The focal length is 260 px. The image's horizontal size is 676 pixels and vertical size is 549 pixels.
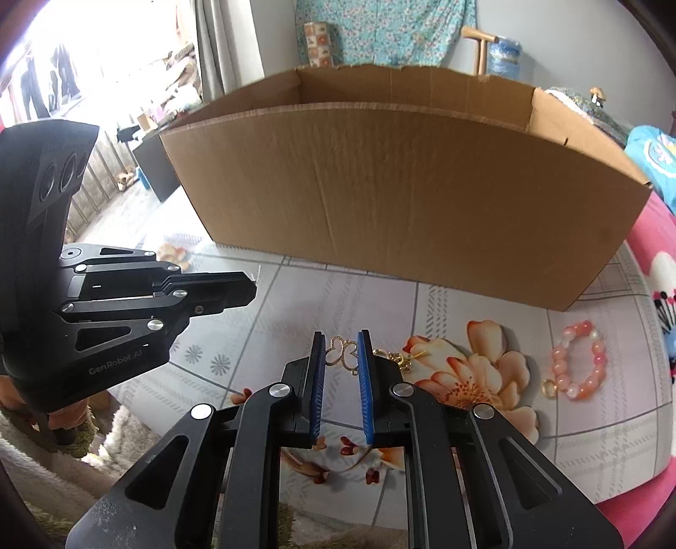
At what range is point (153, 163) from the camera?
105.9 cm

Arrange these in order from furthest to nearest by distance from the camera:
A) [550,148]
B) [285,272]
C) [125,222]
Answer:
[125,222]
[285,272]
[550,148]

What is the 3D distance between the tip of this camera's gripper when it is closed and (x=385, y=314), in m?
0.038

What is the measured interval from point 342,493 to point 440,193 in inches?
5.92

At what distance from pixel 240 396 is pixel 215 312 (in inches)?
2.03

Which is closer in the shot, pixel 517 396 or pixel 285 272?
pixel 517 396

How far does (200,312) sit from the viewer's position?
119 millimetres

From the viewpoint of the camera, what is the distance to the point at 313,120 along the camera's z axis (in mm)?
95

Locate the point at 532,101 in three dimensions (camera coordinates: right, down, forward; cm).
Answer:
(20.6, -19.5, 17.9)

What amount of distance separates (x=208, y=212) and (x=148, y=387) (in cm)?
14.0

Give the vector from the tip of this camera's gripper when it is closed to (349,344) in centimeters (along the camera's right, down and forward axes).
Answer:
(0.1, 0.2, 1.7)

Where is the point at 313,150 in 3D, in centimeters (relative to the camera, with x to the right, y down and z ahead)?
(-1.5, -5.9, 10.8)

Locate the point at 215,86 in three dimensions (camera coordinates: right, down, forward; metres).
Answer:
(-0.881, -1.297, 1.239)

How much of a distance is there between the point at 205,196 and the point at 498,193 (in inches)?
7.19

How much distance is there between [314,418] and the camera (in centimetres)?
7.2

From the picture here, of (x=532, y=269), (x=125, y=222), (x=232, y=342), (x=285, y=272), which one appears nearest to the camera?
(x=532, y=269)

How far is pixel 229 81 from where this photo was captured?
127.2 centimetres

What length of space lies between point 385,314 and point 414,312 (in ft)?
0.060

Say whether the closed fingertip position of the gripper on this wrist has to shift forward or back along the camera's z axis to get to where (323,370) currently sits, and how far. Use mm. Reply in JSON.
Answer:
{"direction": "back", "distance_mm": 29}

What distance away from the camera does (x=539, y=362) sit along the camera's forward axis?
0.121 meters

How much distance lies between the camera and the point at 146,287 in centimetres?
11.8

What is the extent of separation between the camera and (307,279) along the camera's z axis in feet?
0.585

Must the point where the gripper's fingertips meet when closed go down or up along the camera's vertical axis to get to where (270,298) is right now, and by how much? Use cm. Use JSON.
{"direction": "up", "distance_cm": 2.3}

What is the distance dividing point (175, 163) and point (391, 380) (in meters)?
0.189

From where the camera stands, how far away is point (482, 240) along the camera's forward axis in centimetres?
11.8

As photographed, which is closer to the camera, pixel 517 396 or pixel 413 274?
pixel 517 396

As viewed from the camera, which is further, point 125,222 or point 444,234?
point 125,222
